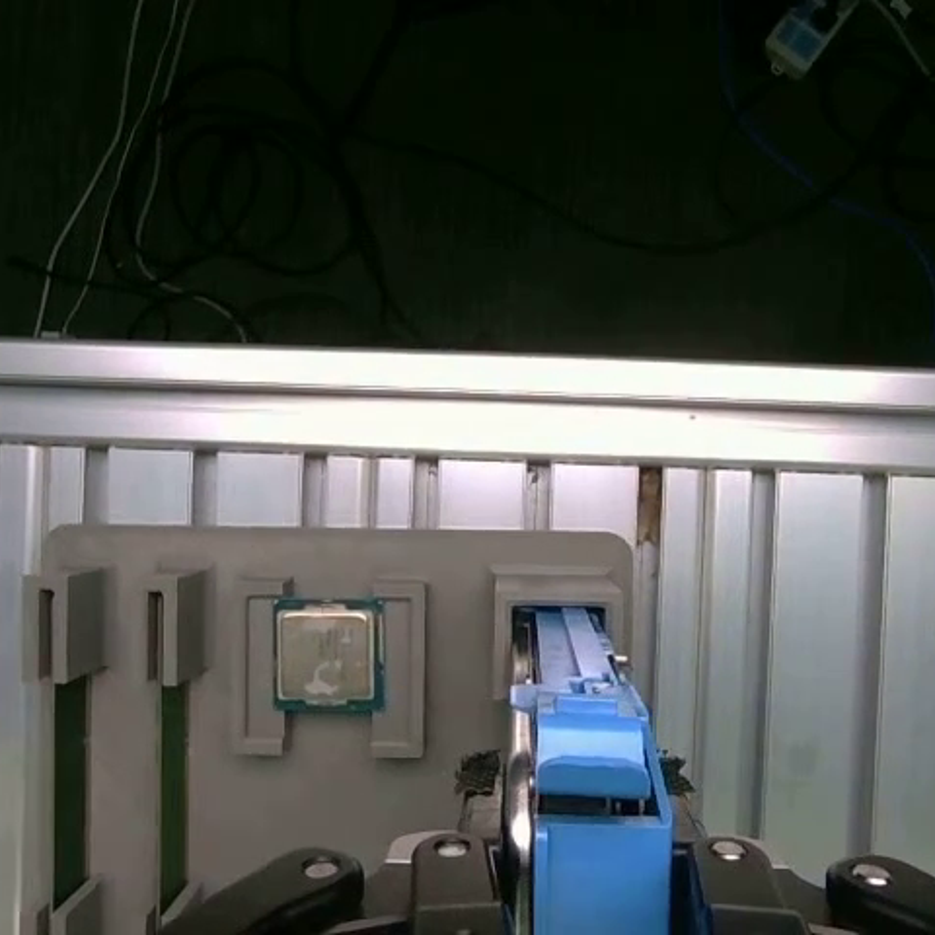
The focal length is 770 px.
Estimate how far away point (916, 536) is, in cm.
27.2
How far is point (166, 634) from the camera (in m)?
0.245
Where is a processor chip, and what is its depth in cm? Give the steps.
Position in the image: (330, 661)
Opposite edges: (328, 600), (328, 710)
Size in the image = 710 - 600 = 110 px
Physical size ≈ 3.7 cm
Distance = focal length · physical size / size in the image = 770 · 3.7 / 110 = 25.9 cm
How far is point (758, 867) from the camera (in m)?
0.106
